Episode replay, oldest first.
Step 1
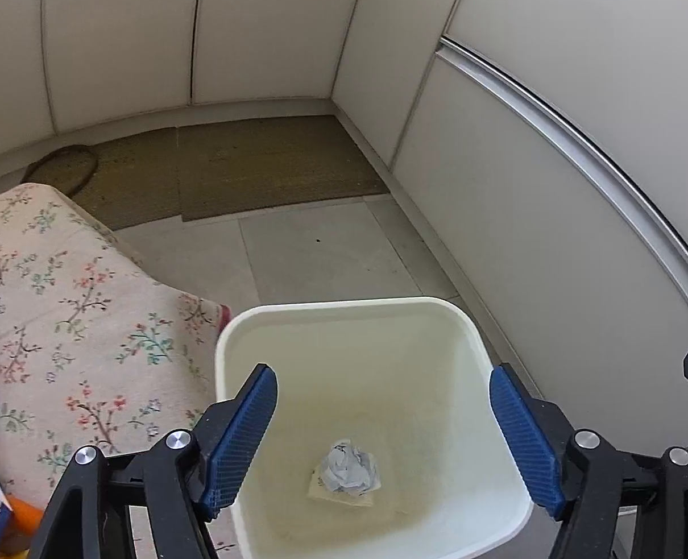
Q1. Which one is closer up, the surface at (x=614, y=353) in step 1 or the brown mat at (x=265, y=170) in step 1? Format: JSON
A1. {"value": "surface at (x=614, y=353) in step 1"}

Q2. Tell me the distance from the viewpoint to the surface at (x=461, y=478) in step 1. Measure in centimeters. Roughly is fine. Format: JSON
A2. {"value_cm": 30}

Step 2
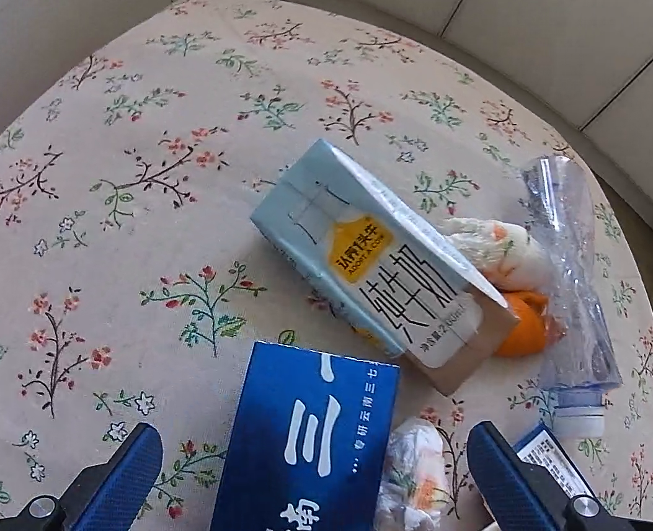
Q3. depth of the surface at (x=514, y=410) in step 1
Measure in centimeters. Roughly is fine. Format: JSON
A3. {"value_cm": 8}

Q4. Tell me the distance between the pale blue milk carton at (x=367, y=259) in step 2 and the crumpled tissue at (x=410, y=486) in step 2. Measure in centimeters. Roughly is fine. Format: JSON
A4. {"value_cm": 10}

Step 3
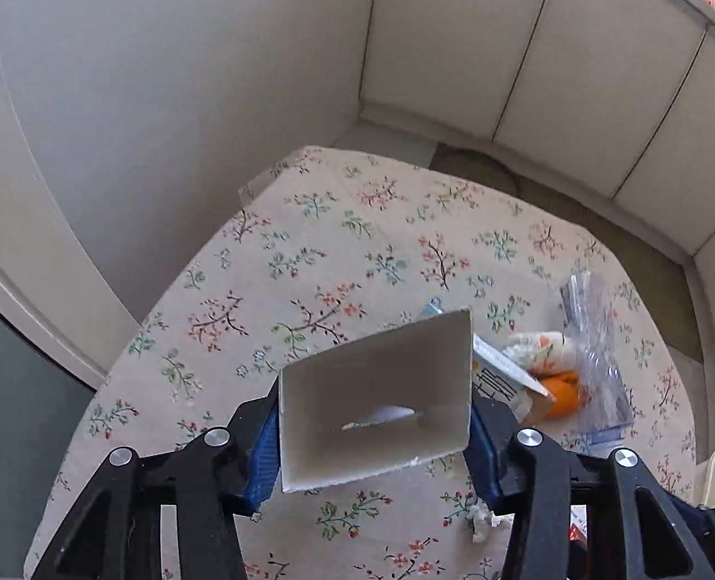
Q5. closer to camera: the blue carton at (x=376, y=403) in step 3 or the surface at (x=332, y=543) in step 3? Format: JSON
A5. {"value": "blue carton at (x=376, y=403) in step 3"}

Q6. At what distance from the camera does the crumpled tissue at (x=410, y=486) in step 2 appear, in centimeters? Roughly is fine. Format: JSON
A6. {"value_cm": 13}

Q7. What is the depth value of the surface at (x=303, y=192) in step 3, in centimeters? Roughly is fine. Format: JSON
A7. {"value_cm": 37}

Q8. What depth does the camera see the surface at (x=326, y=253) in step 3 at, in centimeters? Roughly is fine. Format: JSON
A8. {"value_cm": 32}

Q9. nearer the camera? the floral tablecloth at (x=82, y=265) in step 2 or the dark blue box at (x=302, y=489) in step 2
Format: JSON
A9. {"value": "dark blue box"}

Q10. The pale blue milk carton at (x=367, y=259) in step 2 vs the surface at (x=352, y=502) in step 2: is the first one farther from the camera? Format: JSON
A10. {"value": true}

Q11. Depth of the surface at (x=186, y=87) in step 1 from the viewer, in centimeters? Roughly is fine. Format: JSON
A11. {"value_cm": 74}

